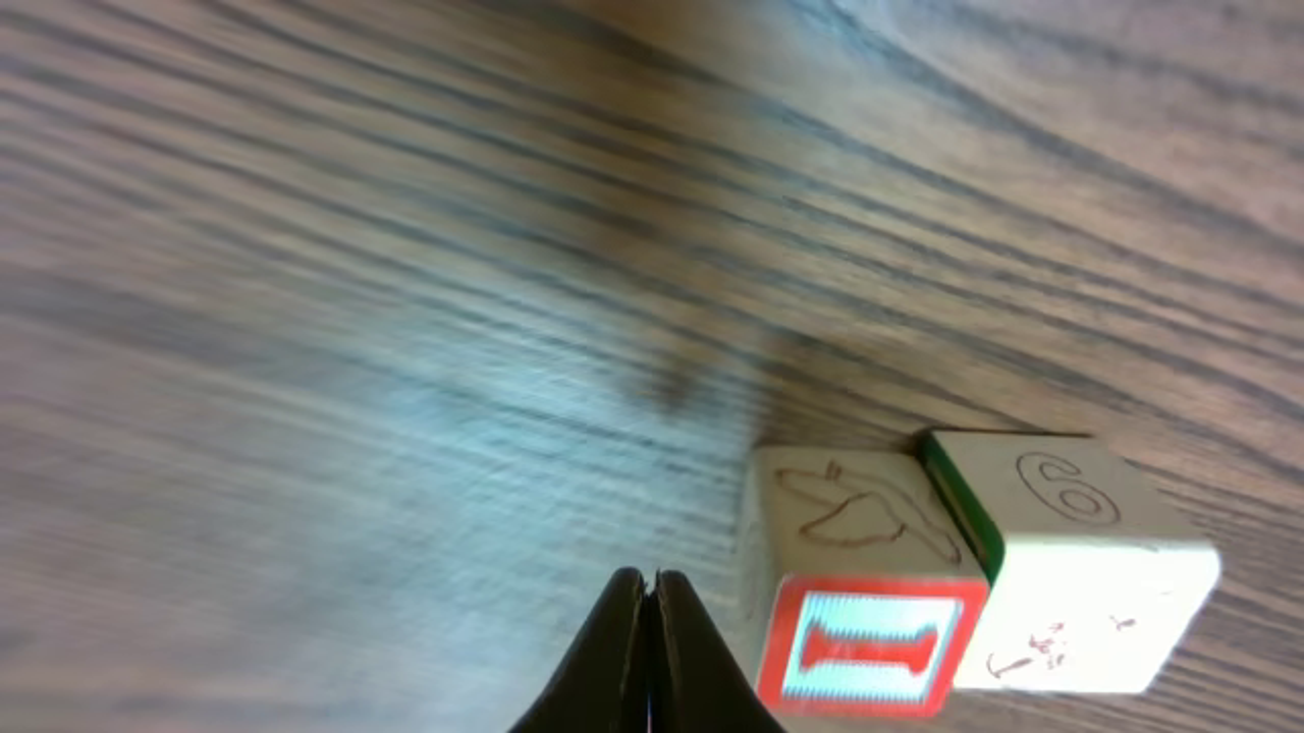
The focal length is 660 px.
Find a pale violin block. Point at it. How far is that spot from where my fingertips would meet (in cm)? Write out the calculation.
Where the fingertips would meet: at (644, 606), depth ≈ 9.5 cm
Pale violin block: at (1103, 567), depth ≈ 9.0 cm
Ahead = object depth - fingertip depth = 9.0 - 9.5 = -0.5 cm
Right of the fingertips ≈ 6.3 cm
Down from the fingertips ≈ -0.7 cm
Distance = √(ahead² + right² + down²) = √((-0.5)² + 6.3² + (-0.7)²) = 6.4 cm
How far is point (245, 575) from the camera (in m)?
0.132
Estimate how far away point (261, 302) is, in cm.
10.4
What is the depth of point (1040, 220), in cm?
9.7
